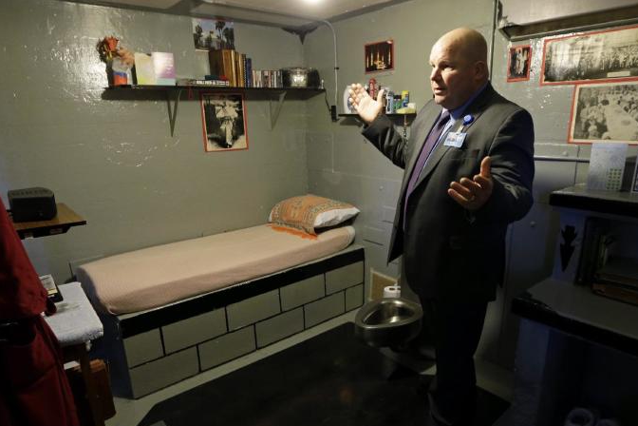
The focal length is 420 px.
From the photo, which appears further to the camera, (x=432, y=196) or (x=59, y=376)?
(x=432, y=196)

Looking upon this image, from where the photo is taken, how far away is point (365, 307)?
2.59 metres

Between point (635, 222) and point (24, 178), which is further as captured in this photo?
point (24, 178)

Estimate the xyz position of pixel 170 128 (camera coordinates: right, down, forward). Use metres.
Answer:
(-1.06, -0.59, 3.13)

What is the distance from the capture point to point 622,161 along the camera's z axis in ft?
5.85

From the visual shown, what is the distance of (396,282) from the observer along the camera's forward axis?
308 centimetres

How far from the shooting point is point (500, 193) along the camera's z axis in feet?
4.86

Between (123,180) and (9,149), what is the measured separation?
2.08 ft

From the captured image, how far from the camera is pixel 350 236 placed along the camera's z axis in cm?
335

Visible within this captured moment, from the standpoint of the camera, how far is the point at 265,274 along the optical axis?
2.83 metres

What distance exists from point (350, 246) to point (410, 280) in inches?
59.6

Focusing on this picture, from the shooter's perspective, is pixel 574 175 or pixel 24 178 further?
pixel 24 178

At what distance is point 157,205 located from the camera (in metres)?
3.12

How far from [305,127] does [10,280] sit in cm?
279

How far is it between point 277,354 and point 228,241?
3.08ft

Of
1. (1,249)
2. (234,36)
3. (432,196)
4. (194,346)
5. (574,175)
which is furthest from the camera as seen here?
(234,36)

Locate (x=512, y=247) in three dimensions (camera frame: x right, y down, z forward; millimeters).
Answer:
(1095, 199, 2362)

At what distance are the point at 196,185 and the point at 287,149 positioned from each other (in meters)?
0.87

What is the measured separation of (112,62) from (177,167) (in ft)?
2.57

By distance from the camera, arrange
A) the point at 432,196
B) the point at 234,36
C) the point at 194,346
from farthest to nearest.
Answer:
the point at 234,36 → the point at 194,346 → the point at 432,196

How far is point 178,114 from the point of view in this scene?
124 inches

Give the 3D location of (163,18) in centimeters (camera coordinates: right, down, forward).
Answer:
(-104, -130, 300)

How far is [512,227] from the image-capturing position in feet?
7.69
